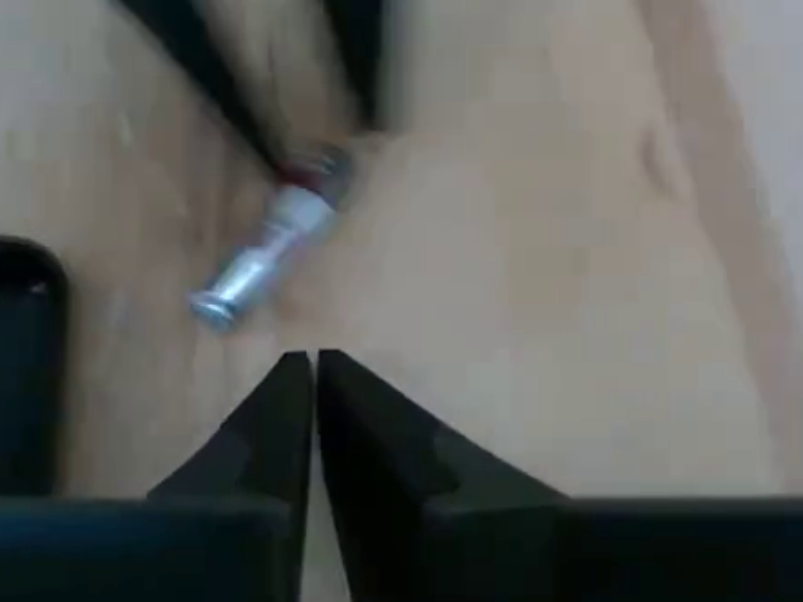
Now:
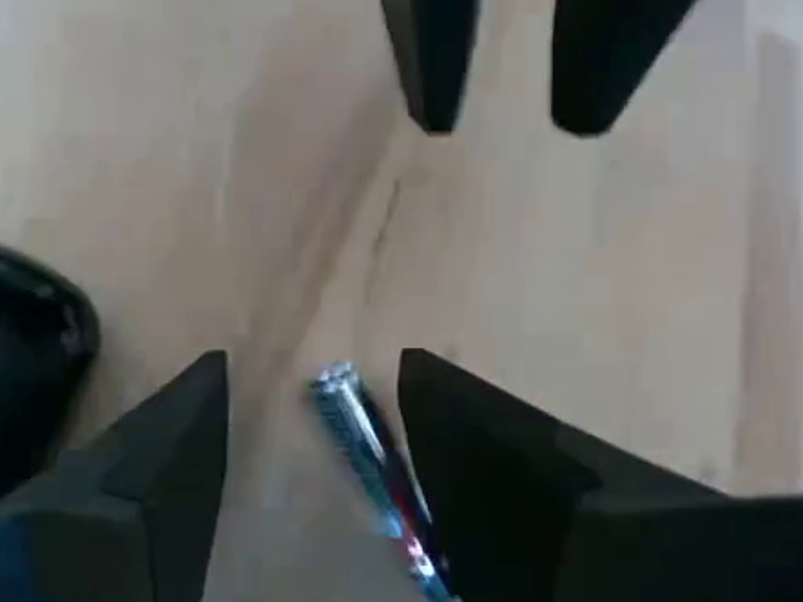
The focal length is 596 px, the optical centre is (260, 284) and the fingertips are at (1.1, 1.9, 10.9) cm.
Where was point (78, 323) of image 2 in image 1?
[43, 272]
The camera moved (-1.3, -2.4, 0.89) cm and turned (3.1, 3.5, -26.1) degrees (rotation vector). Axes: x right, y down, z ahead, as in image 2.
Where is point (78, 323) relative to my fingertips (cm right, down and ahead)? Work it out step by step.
Match in image 1: (43, 272)
Lens distortion: small
With the camera's turn undone = (43, 272) rotated by (-3.1, -3.5, 26.1) degrees = (24, 199)
Parallax in y = 199 - 323 = -124 px
Pixels from centre = 199 - 284 = -85 px
Depth = (focal length × move down - pixels from centre × move ahead) / parallax = (596 × (-2.4) - (-85) × 0.89) / (-124) = (-1430.4 - (-75.65)) / (-124) = -1354.75 / (-124) = 10.9 cm
Right of the camera = (x - centre x) × depth / focal length = (78 - 260) × 10.9 / 596 = -3.3 cm
Down from the camera = (y - centre y) × depth / focal length = (323 - 284) × 10.9 / 596 = 0.7 cm
Offset = (right, down, depth) - fingertips = (-3.3, 0.7, 10.9) - (1.1, 1.9, 10.9) = (-4.4, -1.2, 0.0) cm
Between the fingers? maybe
